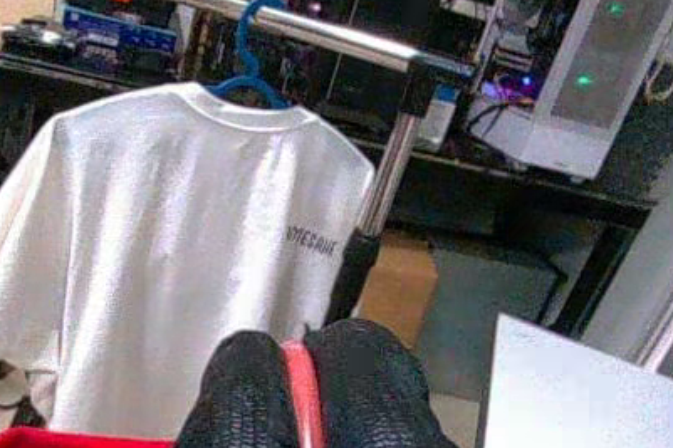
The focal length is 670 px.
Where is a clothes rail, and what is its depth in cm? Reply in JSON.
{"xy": [428, 67], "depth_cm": 54.6}
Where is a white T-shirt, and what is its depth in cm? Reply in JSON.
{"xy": [166, 218], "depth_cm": 64.8}
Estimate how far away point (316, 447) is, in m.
0.07
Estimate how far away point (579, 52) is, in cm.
131.2
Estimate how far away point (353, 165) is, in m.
0.70
